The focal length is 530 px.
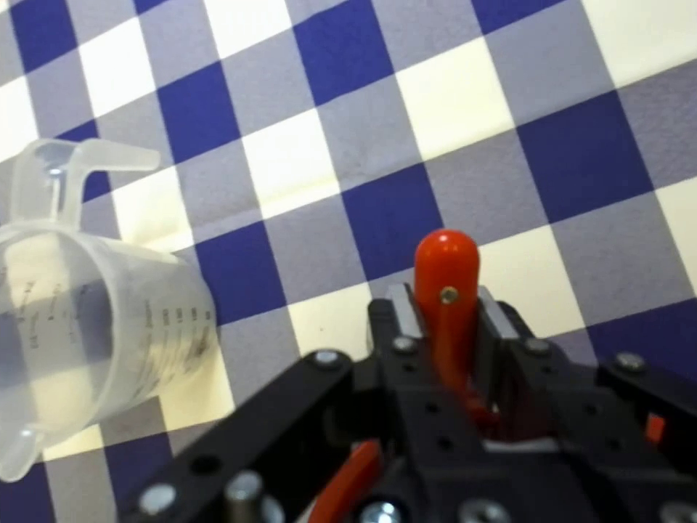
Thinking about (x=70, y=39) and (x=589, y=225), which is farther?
(x=70, y=39)

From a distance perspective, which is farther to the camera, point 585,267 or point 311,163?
point 311,163

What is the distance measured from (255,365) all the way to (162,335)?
0.060 metres

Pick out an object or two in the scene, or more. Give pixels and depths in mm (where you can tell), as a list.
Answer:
- spoon [446, 276]: 156 mm
- clear jug [174, 323]

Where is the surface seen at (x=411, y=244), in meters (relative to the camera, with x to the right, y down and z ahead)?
(0.028, -0.008, 0.241)

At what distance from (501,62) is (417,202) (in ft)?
0.230

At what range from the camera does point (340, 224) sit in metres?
0.250

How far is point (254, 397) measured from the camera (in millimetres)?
106

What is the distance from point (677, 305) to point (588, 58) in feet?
0.349

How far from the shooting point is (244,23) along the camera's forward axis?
27.0cm

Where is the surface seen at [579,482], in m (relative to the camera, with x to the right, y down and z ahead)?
(0.038, 0.037, 0.090)

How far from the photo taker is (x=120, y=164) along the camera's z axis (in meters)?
0.222

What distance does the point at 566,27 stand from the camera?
0.227 m

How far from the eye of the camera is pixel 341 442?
0.393 feet

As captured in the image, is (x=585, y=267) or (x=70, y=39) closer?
(x=585, y=267)

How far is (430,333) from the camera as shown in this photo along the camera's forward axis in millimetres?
160

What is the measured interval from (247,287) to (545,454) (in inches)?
7.38

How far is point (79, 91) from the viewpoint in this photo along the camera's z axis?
11.74 inches
